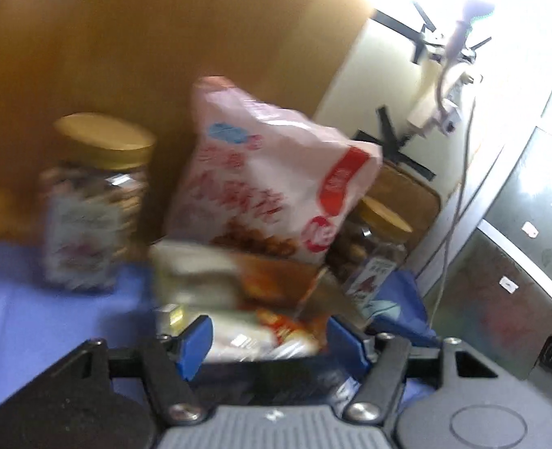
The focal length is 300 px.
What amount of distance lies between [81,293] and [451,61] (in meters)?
0.489

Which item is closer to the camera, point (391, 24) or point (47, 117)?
point (47, 117)

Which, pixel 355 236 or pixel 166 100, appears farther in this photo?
pixel 355 236

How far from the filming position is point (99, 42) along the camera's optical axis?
0.216 m

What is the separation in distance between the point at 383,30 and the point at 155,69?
0.290 metres

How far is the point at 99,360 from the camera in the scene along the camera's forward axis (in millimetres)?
73

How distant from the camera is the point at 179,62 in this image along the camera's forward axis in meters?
0.263

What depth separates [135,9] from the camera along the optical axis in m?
0.211

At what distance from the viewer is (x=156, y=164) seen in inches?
12.30

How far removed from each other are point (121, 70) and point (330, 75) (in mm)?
239

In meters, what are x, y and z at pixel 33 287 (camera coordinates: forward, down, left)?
(0.214, 0.053, 0.228)

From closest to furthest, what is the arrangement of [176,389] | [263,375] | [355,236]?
[176,389]
[263,375]
[355,236]

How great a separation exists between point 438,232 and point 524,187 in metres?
0.227

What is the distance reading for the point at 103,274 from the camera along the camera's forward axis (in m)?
0.251

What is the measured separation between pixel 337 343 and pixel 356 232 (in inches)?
11.52

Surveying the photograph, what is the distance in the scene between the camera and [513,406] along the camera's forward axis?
0.044 metres

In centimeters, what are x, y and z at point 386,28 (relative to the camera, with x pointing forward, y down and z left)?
(32.7, -26.7, -14.8)

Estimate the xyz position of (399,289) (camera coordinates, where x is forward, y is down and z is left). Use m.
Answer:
(0.559, 0.127, -0.247)

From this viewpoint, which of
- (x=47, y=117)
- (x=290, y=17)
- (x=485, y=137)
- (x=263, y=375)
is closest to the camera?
(x=263, y=375)

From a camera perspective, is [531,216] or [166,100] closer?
[166,100]

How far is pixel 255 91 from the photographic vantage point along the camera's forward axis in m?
0.314

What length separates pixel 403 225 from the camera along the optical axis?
0.407 metres
